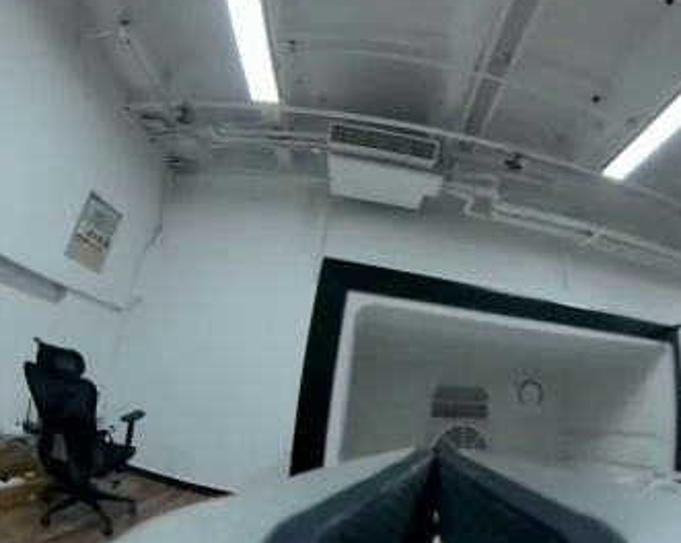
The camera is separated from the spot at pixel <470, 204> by two hundred sixty-one centimetres.
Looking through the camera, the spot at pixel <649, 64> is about one hundred forty-three centimetres away.
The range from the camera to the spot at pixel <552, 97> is two hundred seven centimetres.
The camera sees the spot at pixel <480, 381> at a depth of forty-one centimetres.
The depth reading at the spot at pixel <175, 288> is three hundred centimetres.
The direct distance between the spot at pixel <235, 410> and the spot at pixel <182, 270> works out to one hundred forty-three centimetres.
